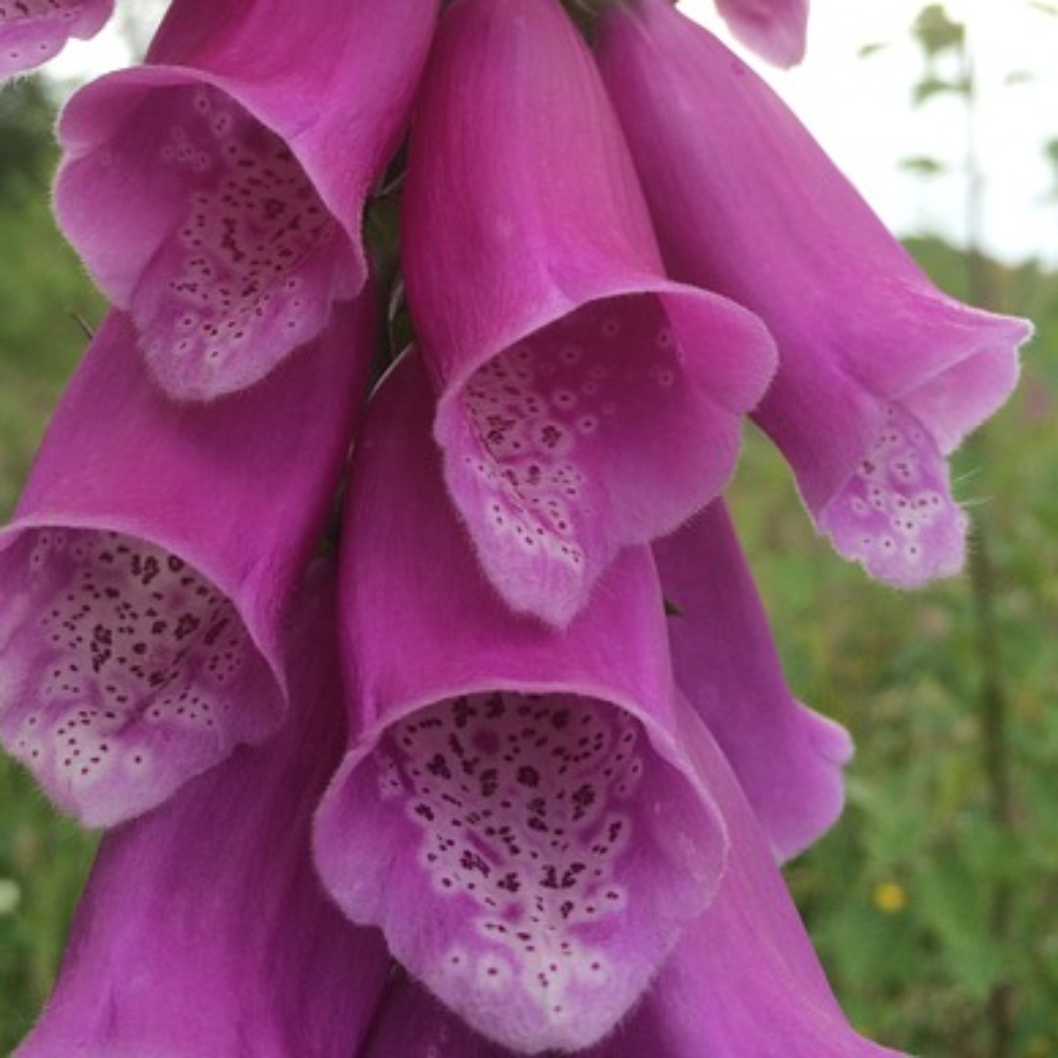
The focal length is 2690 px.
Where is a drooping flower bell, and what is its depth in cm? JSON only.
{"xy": [557, 312], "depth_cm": 18.2}
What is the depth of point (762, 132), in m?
0.208
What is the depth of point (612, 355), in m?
0.196
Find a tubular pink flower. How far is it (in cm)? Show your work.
Location: (505, 767)
Edge pixels: (385, 380), (593, 1040)
Size in the image = sqrt((593 - 385)^2 + (1040 - 380)^2) = 692 px
Actual size ≈ 4.8 cm
Depth = focal length * actual size / size in the image = 2690 * 4.8 / 692 = 18.7 cm
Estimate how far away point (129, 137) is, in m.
0.197
